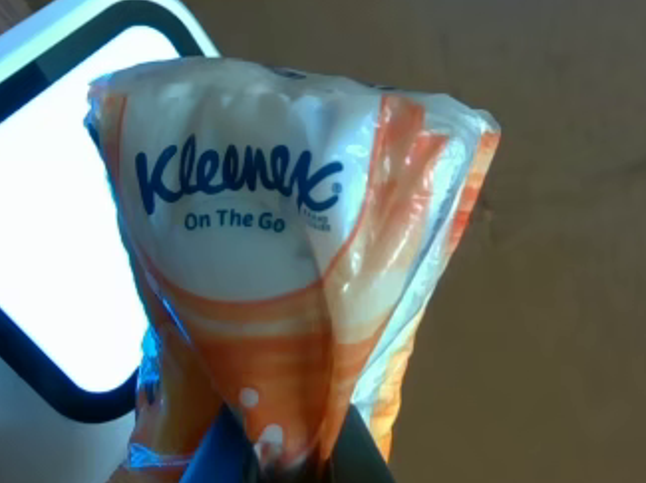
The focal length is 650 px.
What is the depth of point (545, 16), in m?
0.209
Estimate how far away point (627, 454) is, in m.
0.297
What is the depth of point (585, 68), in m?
0.213
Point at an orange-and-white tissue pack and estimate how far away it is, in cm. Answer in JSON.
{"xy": [295, 177], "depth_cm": 7.4}
